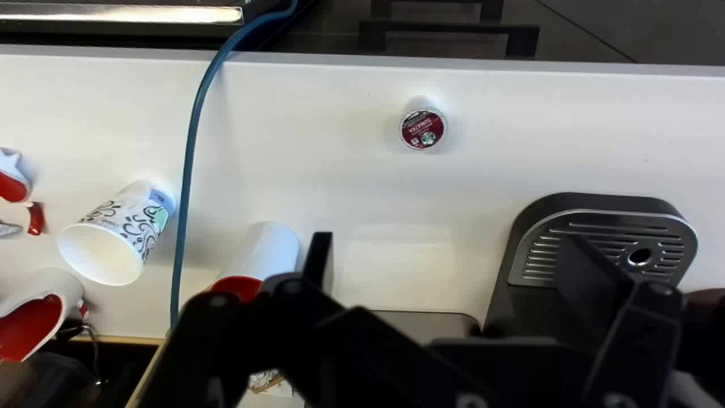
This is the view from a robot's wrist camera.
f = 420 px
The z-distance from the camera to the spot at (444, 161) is 19 in.
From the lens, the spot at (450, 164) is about 19 in away.
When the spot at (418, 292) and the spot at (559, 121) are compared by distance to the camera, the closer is the spot at (559, 121).
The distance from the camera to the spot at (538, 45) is 22 in.
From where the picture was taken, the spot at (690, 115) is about 17 in away.
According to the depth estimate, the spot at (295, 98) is 18 in from the camera.
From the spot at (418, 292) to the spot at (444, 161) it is 9 in.
